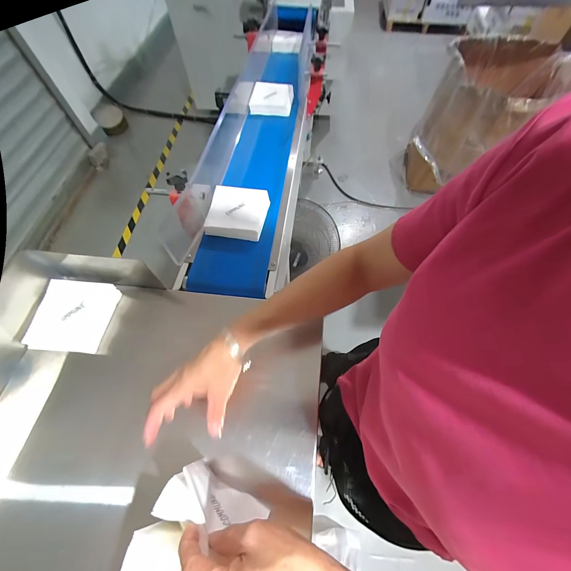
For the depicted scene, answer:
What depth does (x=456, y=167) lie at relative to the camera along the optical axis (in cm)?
150.2

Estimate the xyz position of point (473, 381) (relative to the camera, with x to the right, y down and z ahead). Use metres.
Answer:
(0.121, 0.062, 0.168)

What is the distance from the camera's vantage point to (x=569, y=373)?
12.9 cm

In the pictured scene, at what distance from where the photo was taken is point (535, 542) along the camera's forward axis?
135 mm

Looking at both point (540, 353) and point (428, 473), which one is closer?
point (540, 353)

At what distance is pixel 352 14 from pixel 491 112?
1.04 metres

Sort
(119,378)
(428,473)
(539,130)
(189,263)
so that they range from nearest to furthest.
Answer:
(539,130) < (428,473) < (189,263) < (119,378)

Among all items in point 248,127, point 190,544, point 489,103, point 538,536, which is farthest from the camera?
point 489,103

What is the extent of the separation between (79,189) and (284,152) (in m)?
1.71

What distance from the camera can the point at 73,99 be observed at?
1.80 m

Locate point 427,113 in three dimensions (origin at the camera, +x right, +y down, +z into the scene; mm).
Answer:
(859, -1035, 1579)

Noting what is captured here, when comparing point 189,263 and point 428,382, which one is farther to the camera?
point 189,263

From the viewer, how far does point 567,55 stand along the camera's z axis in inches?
54.52

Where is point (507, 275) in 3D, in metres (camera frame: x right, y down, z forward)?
(0.141, -0.006, 0.166)

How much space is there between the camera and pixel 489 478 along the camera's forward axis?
0.510 feet

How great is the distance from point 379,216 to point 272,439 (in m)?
1.45

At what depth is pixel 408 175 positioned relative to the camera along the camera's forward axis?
5.802 feet

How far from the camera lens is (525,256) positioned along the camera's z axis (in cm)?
16.0

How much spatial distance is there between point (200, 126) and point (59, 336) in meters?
2.27

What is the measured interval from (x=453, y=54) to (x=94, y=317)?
6.901 ft

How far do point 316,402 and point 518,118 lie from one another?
1.70 m

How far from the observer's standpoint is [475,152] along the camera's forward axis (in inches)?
56.38
